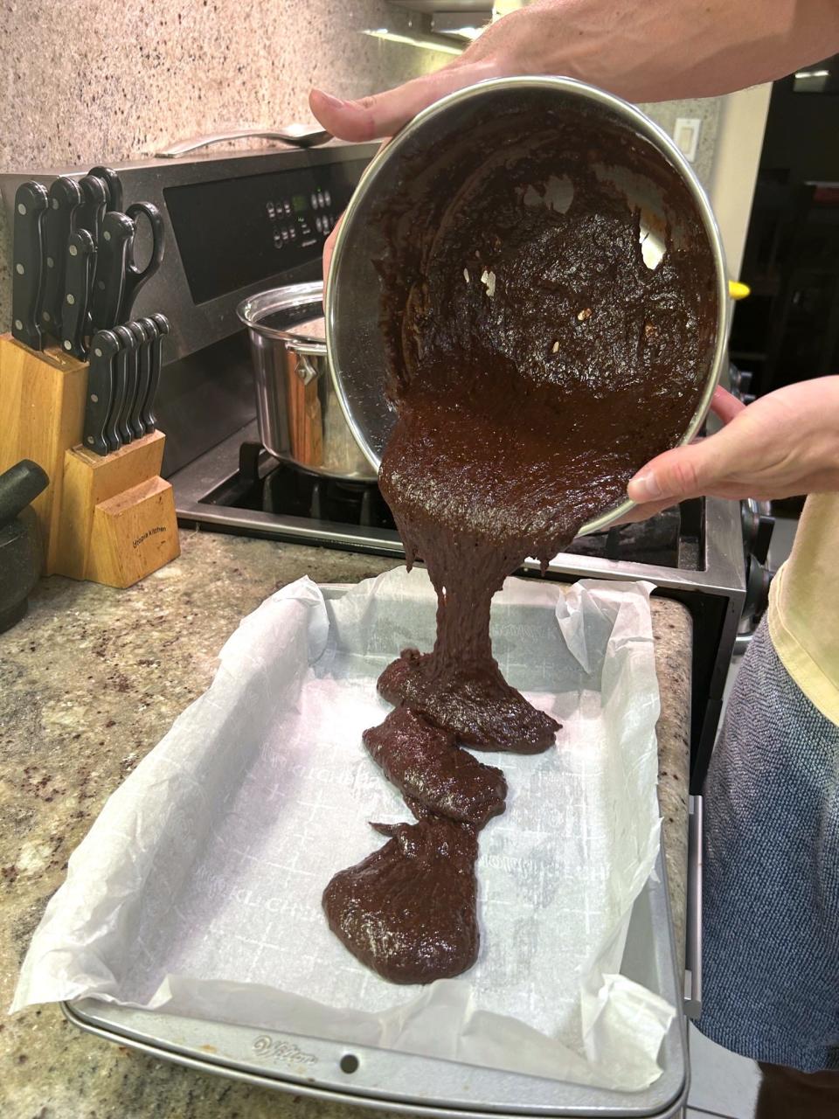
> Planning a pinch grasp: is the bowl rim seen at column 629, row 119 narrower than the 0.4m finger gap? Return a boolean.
true
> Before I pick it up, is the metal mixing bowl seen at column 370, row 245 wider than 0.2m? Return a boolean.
true
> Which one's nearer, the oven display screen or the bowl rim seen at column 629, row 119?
The bowl rim.
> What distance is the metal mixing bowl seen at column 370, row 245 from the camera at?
Maybe 0.802m.
